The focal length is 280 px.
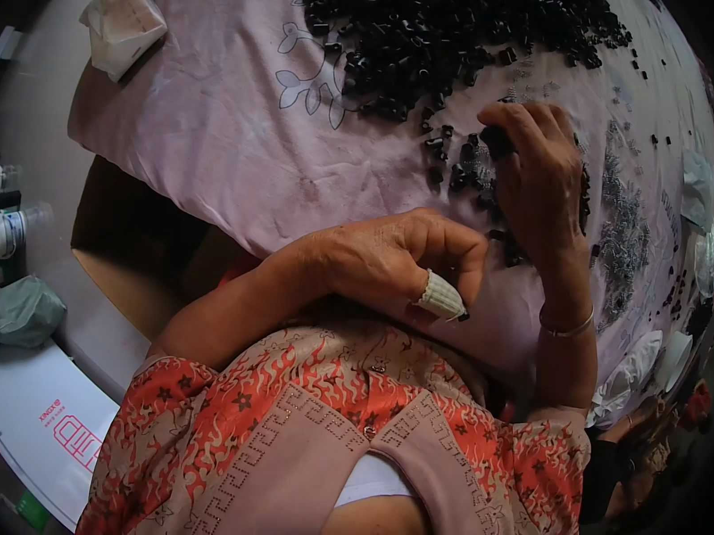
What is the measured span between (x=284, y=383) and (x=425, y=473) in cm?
11.5

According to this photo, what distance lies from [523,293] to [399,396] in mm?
179

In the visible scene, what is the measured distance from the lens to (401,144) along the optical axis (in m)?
0.213

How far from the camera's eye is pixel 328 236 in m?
0.185

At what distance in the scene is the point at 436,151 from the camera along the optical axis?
0.216m

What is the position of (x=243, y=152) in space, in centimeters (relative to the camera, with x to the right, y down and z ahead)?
(-9.9, -10.3, 21.4)

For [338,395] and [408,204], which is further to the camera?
[408,204]

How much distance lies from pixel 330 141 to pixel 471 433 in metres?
0.277

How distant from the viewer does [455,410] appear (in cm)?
20.7

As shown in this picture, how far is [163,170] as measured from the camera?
212 mm

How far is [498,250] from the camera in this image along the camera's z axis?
0.244 metres

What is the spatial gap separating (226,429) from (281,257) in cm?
12.7

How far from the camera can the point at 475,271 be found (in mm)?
175

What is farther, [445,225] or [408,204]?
[408,204]

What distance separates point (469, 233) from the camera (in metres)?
0.172

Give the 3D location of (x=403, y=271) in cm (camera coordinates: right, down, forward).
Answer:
(2.8, 0.2, 16.6)

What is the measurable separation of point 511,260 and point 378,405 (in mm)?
187

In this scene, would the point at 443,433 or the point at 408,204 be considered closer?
the point at 443,433

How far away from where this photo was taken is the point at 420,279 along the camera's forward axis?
173 millimetres

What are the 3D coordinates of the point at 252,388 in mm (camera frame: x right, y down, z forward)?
(-65, 78, 155)

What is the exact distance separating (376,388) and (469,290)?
9.5 centimetres
